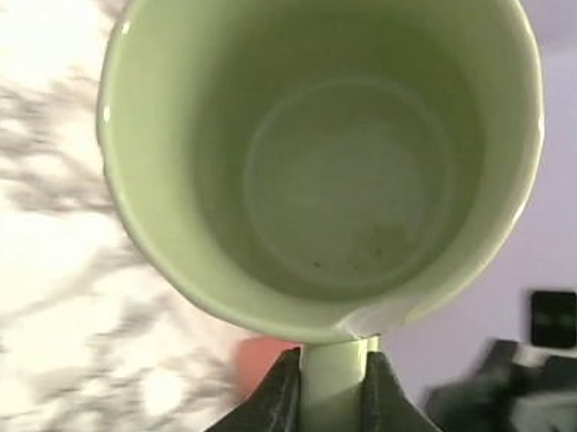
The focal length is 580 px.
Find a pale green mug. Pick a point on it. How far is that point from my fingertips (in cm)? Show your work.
Where the fingertips would meet: at (336, 363), depth: about 14.9 cm
Pale green mug: at (320, 98), depth: about 16.1 cm
Forward = object depth - fingertip depth = 16.1 - 14.9 = 1.2 cm
Right of the fingertips: about -0.5 cm
Down from the fingertips: about -7.2 cm
Straight-line distance = sqrt(forward^2 + right^2 + down^2) = sqrt(1.2^2 + (-0.5)^2 + (-7.2)^2) = 7.3 cm
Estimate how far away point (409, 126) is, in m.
0.158
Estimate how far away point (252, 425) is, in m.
0.094
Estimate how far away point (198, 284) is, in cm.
11.7
